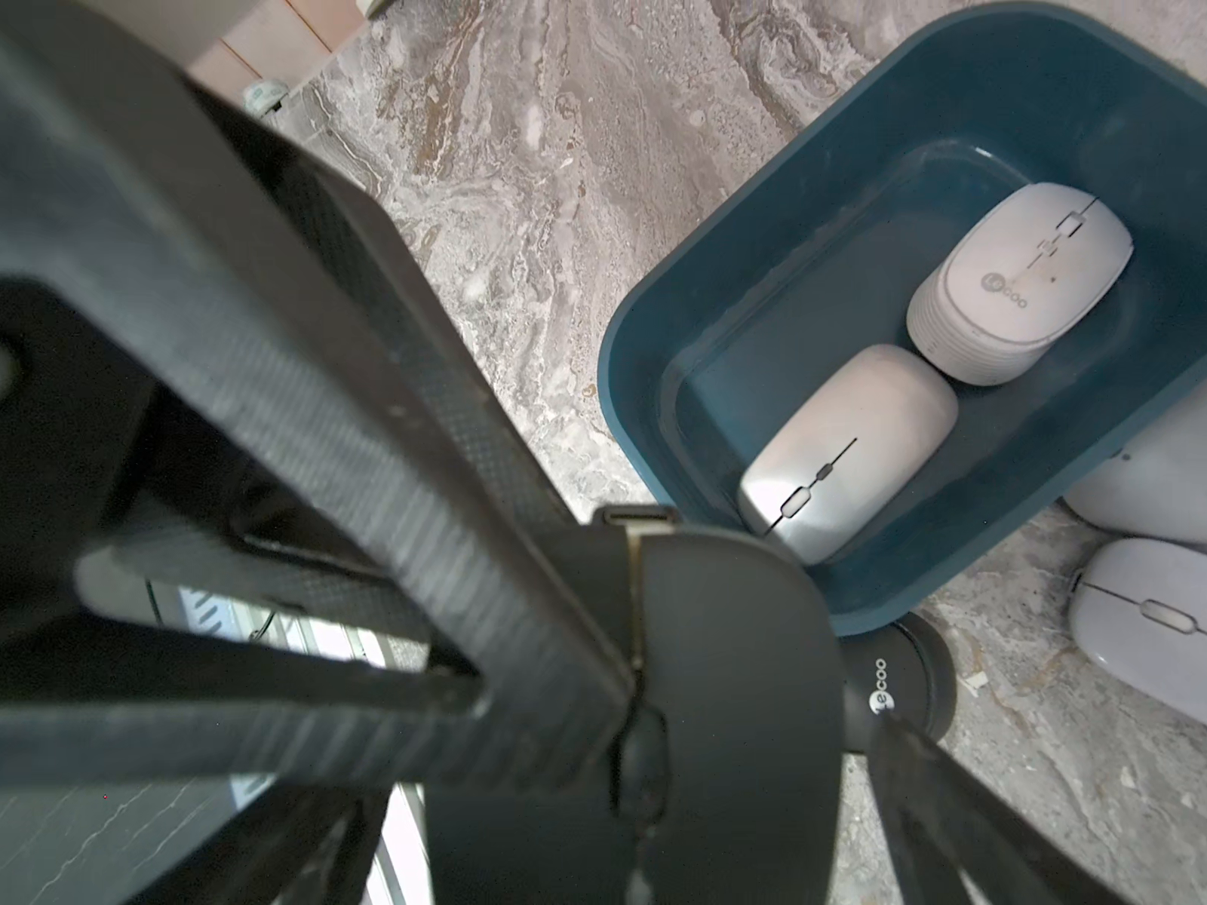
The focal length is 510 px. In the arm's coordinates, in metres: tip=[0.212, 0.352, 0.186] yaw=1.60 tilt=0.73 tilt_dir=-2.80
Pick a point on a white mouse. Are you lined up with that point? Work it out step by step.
White mouse: pixel (1023, 282)
Going straight down, the gripper lands at: (725, 632)
Error right in the image ≈ 0.136 m
Error up in the image ≈ 0.143 m
Image right, in the arm's axes = (cos(yaw), sin(yaw)) = (cos(1.60), sin(1.60)) = (-0.029, 1.000)
Image up, in the arm's axes = (-sin(yaw), cos(yaw)) = (-1.000, -0.029)
Move = error right × image right + error up × image up = 0.136 × (-0.029, 1.000) + 0.143 × (-1.000, -0.029) = (-0.147, 0.132) m
Goal = tip + move = (0.212, 0.352) + (-0.147, 0.132) = (0.065, 0.484) m
Length of the move = √((-0.147)² + 0.132²) = 0.198 m
Lined up (within 0.02 m)? 0.198 ≥ 0.02, so no
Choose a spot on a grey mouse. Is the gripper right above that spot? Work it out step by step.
Grey mouse: pixel (852, 447)
Going straight down, the gripper lands at: (725, 632)
Error right in the image ≈ 0.064 m
Error up in the image ≈ 0.081 m
Image right, in the arm's axes = (cos(yaw), sin(yaw)) = (cos(1.60), sin(1.60)) = (-0.029, 1.000)
Image up, in the arm's axes = (-sin(yaw), cos(yaw)) = (-1.000, -0.029)
Move = error right × image right + error up × image up = 0.064 × (-0.029, 1.000) + 0.081 × (-1.000, -0.029) = (-0.083, 0.062) m
Goal = tip + move = (0.212, 0.352) + (-0.083, 0.062) = (0.129, 0.414) m
Length of the move = √((-0.083)² + 0.062²) = 0.104 m
Lined up (within 0.02 m)? 0.104 ≥ 0.02, so no
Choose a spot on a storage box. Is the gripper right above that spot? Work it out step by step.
Storage box: pixel (727, 258)
Going straight down, the gripper lands at: (725, 632)
Error right in the image ≈ 0.012 m
Error up in the image ≈ 0.169 m
Image right, in the arm's axes = (cos(yaw), sin(yaw)) = (cos(1.60), sin(1.60)) = (-0.029, 1.000)
Image up, in the arm's axes = (-sin(yaw), cos(yaw)) = (-1.000, -0.029)
Move = error right × image right + error up × image up = 0.012 × (-0.029, 1.000) + 0.169 × (-1.000, -0.029) = (-0.169, 0.007) m
Goal = tip + move = (0.212, 0.352) + (-0.169, 0.007) = (0.043, 0.359) m
Length of the move = √((-0.169)² + 0.007²) = 0.169 m
Lined up (within 0.02 m)? 0.169 ≥ 0.02, so no
